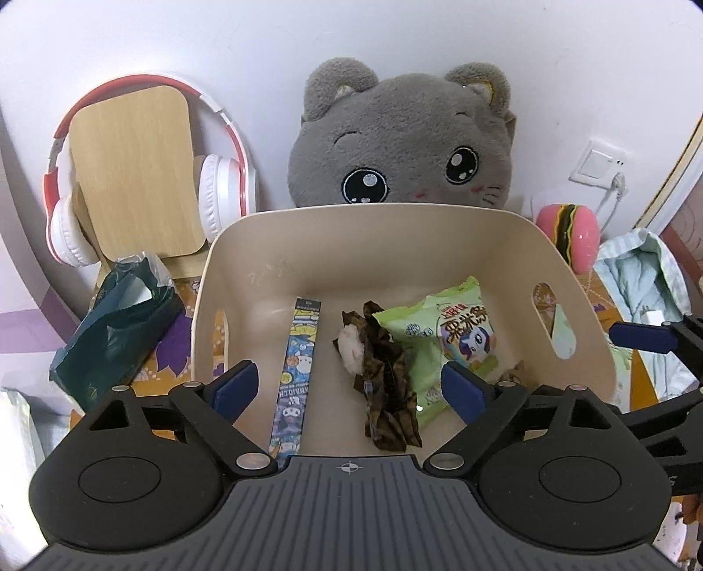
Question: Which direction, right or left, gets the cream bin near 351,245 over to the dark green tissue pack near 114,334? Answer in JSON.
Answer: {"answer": "left"}

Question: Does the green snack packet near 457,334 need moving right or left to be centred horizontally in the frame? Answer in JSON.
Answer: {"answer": "left"}

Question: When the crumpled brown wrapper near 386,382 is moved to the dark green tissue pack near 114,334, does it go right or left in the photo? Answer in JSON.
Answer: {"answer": "left"}

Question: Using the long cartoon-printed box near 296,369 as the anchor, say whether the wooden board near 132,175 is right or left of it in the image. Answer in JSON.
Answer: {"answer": "left"}

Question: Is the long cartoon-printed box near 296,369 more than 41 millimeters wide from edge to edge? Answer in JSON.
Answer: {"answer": false}

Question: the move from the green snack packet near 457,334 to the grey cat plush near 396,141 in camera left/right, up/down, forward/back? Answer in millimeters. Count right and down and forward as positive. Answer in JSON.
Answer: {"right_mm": -43, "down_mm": -168, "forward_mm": 25}

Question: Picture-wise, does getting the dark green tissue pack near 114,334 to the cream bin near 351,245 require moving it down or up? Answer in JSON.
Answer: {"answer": "up"}

